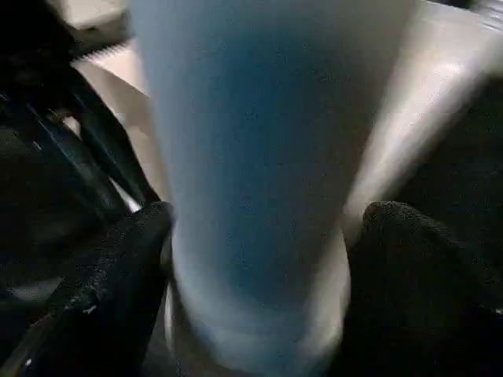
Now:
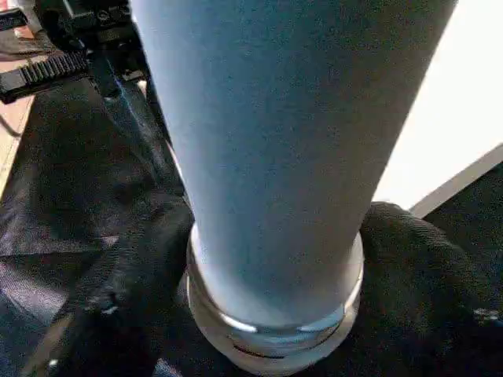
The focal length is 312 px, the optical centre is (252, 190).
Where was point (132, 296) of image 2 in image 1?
on the gripper
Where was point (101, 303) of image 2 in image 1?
on the gripper
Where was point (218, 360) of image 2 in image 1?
out of view
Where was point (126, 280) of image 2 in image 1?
on the gripper
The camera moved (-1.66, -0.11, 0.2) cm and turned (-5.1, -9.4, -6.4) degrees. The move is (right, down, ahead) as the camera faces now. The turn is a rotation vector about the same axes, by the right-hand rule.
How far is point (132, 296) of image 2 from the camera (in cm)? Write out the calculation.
In image 1: it moves with the camera, so can't triangulate
Depth ≈ 6.4 cm
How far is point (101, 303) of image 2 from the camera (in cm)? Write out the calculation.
In image 1: it moves with the camera, so can't triangulate
Depth ≈ 6.0 cm
